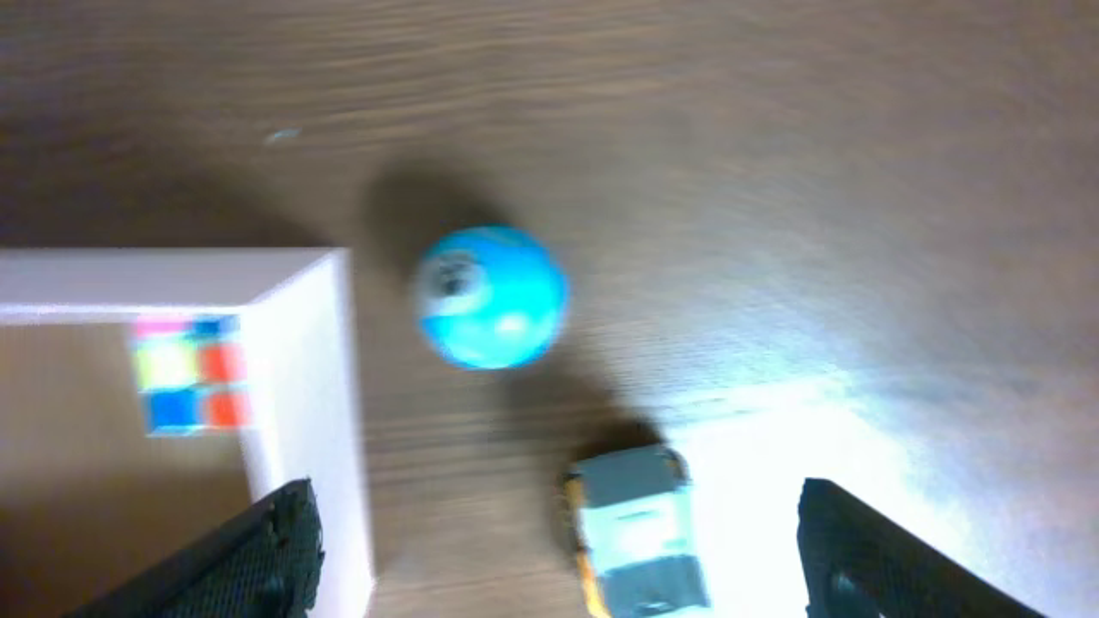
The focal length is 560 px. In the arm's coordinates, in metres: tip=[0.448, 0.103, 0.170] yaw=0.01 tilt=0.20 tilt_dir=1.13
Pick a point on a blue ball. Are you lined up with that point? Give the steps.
Blue ball: at (490, 277)
Going straight down, the gripper lands at: (517, 321)
Gap right in the image ≈ -0.010 m
Gap up in the image ≈ 0.018 m
Image right, in the arm's axes = (cos(yaw), sin(yaw)) = (cos(0.01), sin(0.01)) = (1.000, 0.010)
Image up, in the arm's axes = (-sin(yaw), cos(yaw)) = (-0.010, 1.000)
Move = gap right × image right + gap up × image up = -0.010 × (1.000, 0.010) + 0.018 × (-0.010, 1.000) = (-0.010, 0.018) m
New position = tip + move = (0.448, 0.103) + (-0.010, 0.018) = (0.438, 0.121) m
Distance to move = √((-0.010)² + 0.018²) = 0.021 m
Lined up (within 0.02 m)? 0.021 ≥ 0.02, so no
